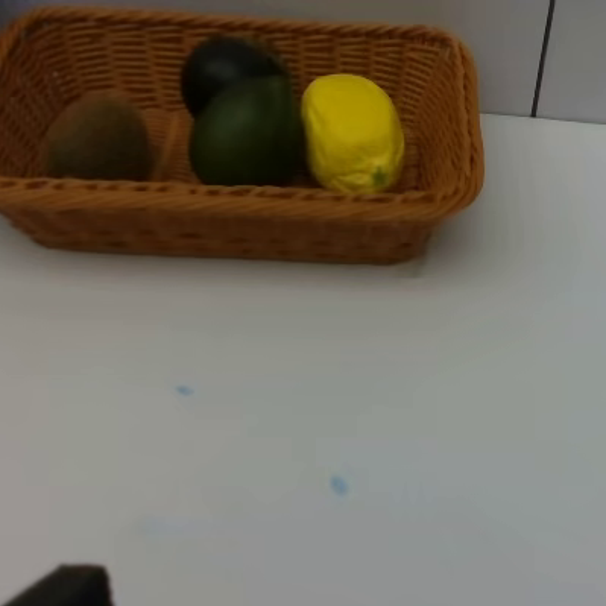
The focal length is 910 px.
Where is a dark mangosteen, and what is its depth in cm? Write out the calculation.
Location: (227, 64)
Edges: (180, 87), (264, 47)
Apparent span = sqrt((264 - 180)**2 + (87 - 47)**2) = 93 px
Actual span ~ 5.8 cm
Depth = focal length * actual span / apparent span = 910 * 5.8 / 93 = 56.8 cm
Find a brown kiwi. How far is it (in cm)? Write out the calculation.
Location: (96, 142)
Edges: (46, 136), (149, 136)
Apparent span = 149 - 46 = 103 px
Actual span ~ 5.9 cm
Depth = focal length * actual span / apparent span = 910 * 5.9 / 103 = 52.1 cm
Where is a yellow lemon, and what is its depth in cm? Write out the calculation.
Location: (354, 135)
Edges: (307, 140), (401, 127)
Apparent span = sqrt((401 - 307)**2 + (140 - 127)**2) = 95 px
Actual span ~ 5.8 cm
Depth = focal length * actual span / apparent span = 910 * 5.8 / 95 = 55.6 cm
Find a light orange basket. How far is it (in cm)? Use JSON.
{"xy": [227, 224], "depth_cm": 51.6}
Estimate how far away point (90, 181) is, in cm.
48.6
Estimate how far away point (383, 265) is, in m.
0.568
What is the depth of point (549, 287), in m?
0.565
